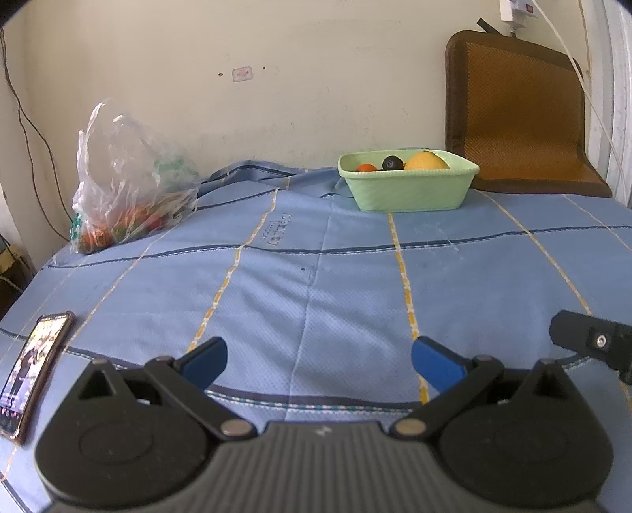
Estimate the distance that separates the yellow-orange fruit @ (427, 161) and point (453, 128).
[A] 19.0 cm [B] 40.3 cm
[A]
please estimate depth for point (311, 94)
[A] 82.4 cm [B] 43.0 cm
[B]
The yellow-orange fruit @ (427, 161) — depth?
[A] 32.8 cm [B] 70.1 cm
[A]
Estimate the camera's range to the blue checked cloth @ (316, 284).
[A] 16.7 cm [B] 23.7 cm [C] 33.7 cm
[B]
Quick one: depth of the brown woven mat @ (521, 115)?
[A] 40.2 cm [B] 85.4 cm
[A]
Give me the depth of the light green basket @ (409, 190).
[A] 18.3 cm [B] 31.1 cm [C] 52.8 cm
[B]
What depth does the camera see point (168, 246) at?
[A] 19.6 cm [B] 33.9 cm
[B]
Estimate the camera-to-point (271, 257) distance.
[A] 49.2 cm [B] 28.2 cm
[B]
